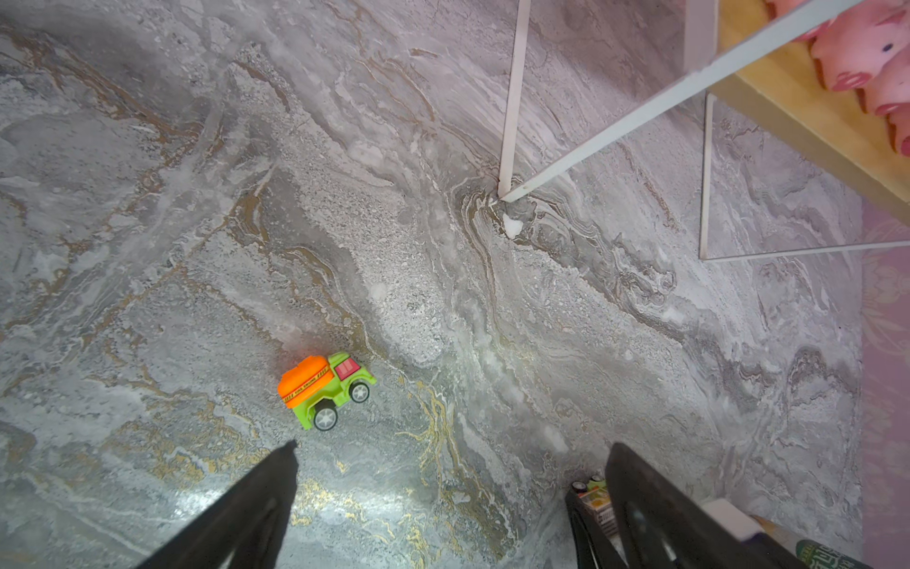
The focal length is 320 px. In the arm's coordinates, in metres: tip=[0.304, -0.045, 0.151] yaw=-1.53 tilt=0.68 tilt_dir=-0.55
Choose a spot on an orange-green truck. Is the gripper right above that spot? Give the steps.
Orange-green truck: at (320, 384)
Where the gripper would land: (377, 383)
Gap right in the image ≈ -0.032 m
Gap up in the image ≈ 0.002 m
Image right, in the arm's axes = (cos(yaw), sin(yaw)) = (cos(-1.53), sin(-1.53)) = (0.041, -0.999)
Image up, in the arm's axes = (-sin(yaw), cos(yaw)) = (0.999, 0.041)
Move = gap right × image right + gap up × image up = -0.032 × (0.041, -0.999) + 0.002 × (0.999, 0.041) = (0.001, 0.032) m
New position = tip + move = (0.304, -0.045) + (0.001, 0.032) = (0.305, -0.013) m
Length of the move = √(0.001² + 0.032²) = 0.032 m
Lined up (within 0.02 m)? 0.032 ≥ 0.02, so no
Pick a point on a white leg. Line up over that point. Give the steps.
White leg: at (674, 96)
Where the gripper would land: (377, 383)
Gap right in the image ≈ 0.104 m
Gap up in the image ≈ 0.129 m
Image right, in the arm's axes = (cos(yaw), sin(yaw)) = (cos(-1.53), sin(-1.53)) = (0.041, -0.999)
Image up, in the arm's axes = (-sin(yaw), cos(yaw)) = (0.999, 0.041)
Move = gap right × image right + gap up × image up = 0.104 × (0.041, -0.999) + 0.129 × (0.999, 0.041) = (0.133, -0.099) m
New position = tip + move = (0.304, -0.045) + (0.133, -0.099) = (0.437, -0.144) m
Length of the move = √(0.133² + (-0.099)²) = 0.166 m
Lined up already (within 0.02 m)? 0.166 ≥ 0.02, so no
